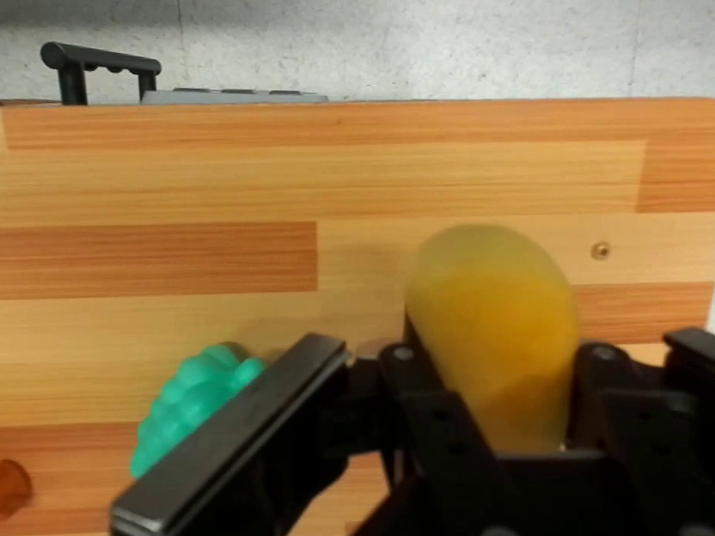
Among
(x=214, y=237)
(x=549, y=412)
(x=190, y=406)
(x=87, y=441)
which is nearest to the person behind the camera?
(x=549, y=412)

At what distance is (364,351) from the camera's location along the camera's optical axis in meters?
0.247

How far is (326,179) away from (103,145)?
8.7 centimetres

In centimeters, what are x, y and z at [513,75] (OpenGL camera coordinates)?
(21.8, 27.0, -78.2)

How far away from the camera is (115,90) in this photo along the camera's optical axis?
0.764 metres

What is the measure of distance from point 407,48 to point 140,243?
0.628 metres

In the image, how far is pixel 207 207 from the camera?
22.9 centimetres

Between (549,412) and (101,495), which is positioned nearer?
(549,412)

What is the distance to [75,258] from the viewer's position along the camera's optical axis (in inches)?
9.18

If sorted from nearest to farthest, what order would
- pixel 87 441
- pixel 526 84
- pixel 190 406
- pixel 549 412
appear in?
1. pixel 549 412
2. pixel 190 406
3. pixel 87 441
4. pixel 526 84

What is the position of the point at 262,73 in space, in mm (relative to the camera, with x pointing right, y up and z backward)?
(-130, 265, -768)

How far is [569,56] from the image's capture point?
776mm

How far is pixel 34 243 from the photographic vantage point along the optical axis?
0.231 m

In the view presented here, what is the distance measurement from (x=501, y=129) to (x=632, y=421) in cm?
15.2

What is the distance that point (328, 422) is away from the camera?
0.110 m

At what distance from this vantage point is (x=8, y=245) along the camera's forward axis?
231 mm

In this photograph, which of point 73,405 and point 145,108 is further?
point 73,405

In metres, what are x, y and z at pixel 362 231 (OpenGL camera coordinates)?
(0.002, 0.015, -0.233)

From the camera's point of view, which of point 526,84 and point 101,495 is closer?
point 101,495

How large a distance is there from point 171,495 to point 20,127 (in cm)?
18.9

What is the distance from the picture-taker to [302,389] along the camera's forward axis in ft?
0.364

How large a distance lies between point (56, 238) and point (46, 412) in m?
0.081
